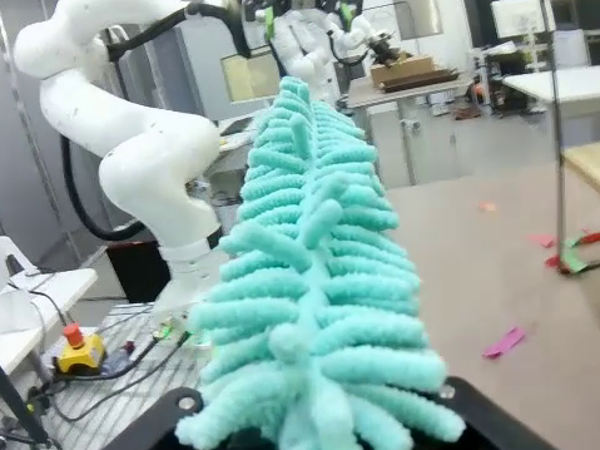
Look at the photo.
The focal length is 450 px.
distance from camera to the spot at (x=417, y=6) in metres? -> That's 5.356 m.
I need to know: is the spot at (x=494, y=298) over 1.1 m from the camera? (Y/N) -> N
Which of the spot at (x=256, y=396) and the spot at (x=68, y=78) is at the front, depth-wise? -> The spot at (x=256, y=396) is closer to the camera.
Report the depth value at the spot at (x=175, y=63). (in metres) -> Close to 4.968 m.
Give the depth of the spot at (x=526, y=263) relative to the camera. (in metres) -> Depth: 0.549 m.
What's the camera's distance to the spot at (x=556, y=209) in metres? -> Looks like 0.655 m.
